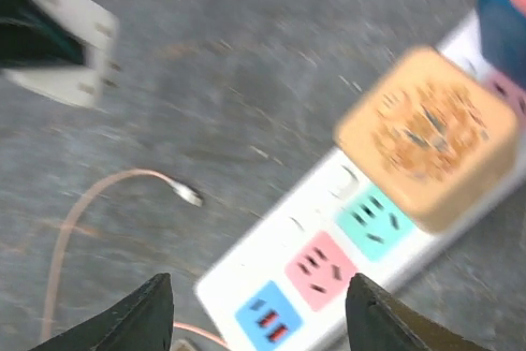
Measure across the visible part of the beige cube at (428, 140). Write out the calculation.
Real size ~ 5.5 cm
Endpoints: (381, 188), (483, 87)
Size in the image = sqrt((483 - 381)**2 + (188 - 87)**2) = 144 px
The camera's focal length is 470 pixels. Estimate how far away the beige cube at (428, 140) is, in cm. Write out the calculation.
Depth = focal length * real size / size in the image = 470 * 5.5 / 144 = 18.0 cm
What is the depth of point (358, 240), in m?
0.252
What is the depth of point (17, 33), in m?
0.251
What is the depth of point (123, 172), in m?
0.390
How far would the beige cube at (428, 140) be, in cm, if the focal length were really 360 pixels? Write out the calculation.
Depth = focal length * real size / size in the image = 360 * 5.5 / 144 = 13.8 cm
